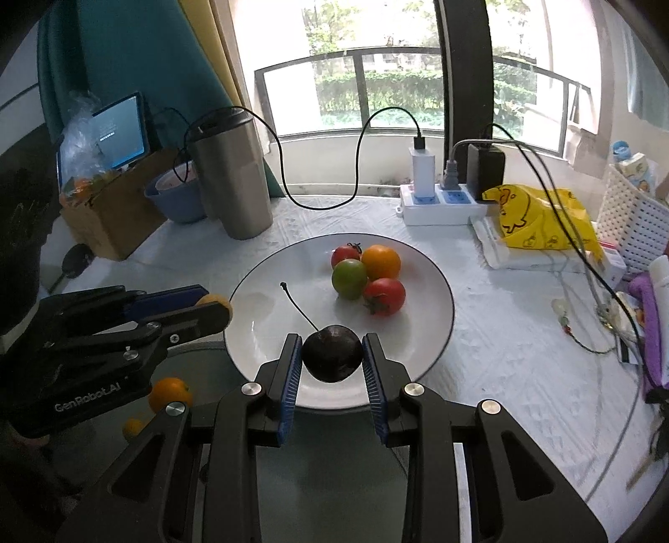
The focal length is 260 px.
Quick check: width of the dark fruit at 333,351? approximately 27 millimetres
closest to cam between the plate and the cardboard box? the plate
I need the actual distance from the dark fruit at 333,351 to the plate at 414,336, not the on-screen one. approximately 94 millimetres
